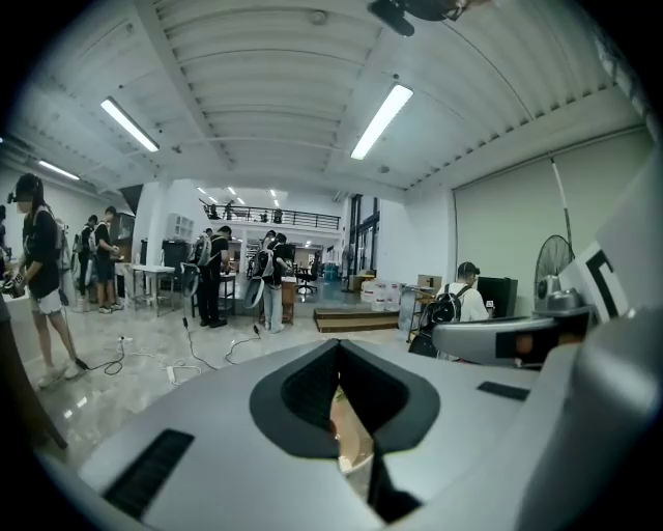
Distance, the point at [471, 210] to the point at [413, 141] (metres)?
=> ~1.42 m
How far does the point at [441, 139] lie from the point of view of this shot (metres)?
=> ~1.53 m
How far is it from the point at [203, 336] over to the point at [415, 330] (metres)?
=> ~2.88 m
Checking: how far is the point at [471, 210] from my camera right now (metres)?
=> ~1.97 m
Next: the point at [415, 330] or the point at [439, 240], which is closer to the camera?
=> The point at [415, 330]
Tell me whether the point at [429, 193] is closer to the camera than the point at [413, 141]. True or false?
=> False
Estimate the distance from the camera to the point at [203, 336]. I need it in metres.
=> ~1.56 m
